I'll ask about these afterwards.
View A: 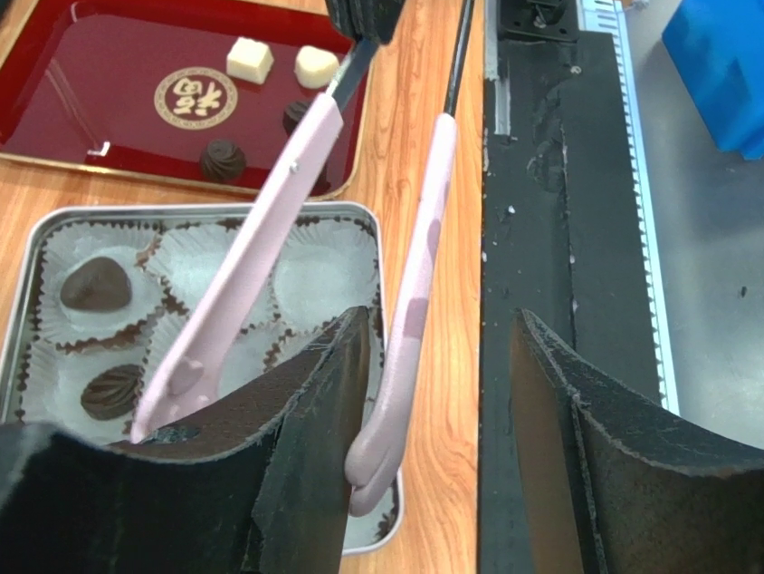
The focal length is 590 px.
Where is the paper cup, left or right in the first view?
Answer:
Left.
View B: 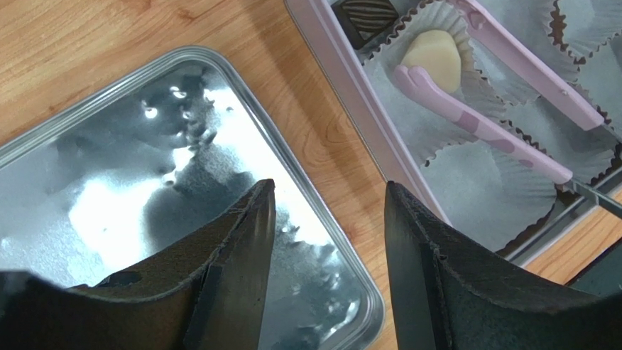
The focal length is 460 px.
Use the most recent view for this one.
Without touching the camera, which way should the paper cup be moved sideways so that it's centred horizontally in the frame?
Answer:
Left.
